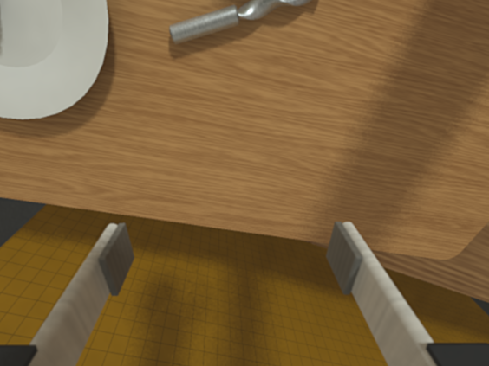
Can you confirm the plate @ <33, 42> lies to the right of the end effector?
no

up or down, end-effector frame, gripper line to the drill bit @ <245, 11>, how far
In centimeters, please.
up: 8.6

The gripper needs to line up with the drill bit @ <245, 11>; what side-to-side move does that take? In centimeters, please.
right: 1.0

What's the distance from my viewpoint to the plate @ <33, 42>? In centimeters, please. Leave out the unit.
16.0

Starting from the current fingertip position, how should the arm move in the gripper frame to reach the point at <403, 77>? In centimeters, please.
right: 12.9, up: 4.7, forward: 12.0

how far ahead of the gripper tips is the drill bit @ <245, 11> along its axis
In centimeters, please. Leave out the unit.
10.8

